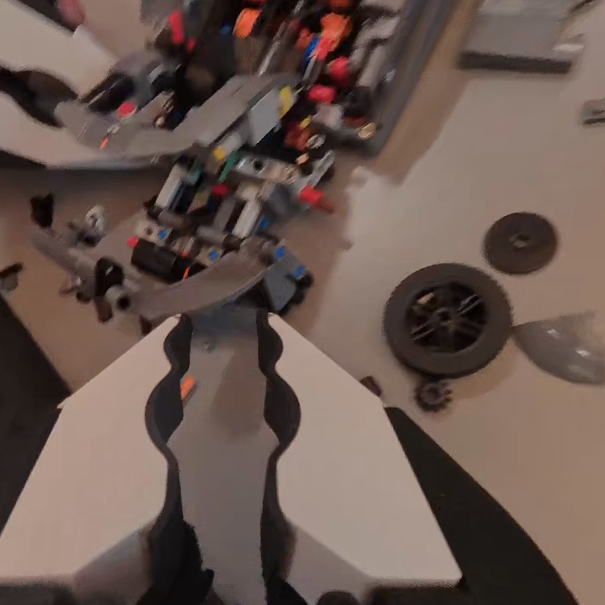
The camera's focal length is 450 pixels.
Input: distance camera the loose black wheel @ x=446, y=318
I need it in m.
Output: In camera coordinates, the loose black wheel @ x=446, y=318 has a depth of 0.180 meters.
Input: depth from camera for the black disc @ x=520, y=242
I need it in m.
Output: The black disc @ x=520, y=242 lies at roughly 0.192 meters from the camera.
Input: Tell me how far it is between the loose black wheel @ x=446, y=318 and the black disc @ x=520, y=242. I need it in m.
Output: Straight-line distance, the loose black wheel @ x=446, y=318 to the black disc @ x=520, y=242: 0.041 meters.
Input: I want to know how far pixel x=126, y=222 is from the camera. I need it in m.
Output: Pixel x=126, y=222 sits 0.248 meters from the camera.
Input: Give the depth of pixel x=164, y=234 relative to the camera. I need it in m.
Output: The range from the camera to pixel x=164, y=234 is 0.221 meters.
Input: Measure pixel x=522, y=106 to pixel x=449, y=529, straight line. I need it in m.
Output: Measured in 3D, the distance from pixel x=522, y=106 to pixel x=449, y=529 is 0.187 meters.
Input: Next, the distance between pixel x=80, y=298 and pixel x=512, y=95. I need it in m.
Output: In the real scene, pixel x=80, y=298 and pixel x=512, y=95 are separated by 0.221 meters, point to point.
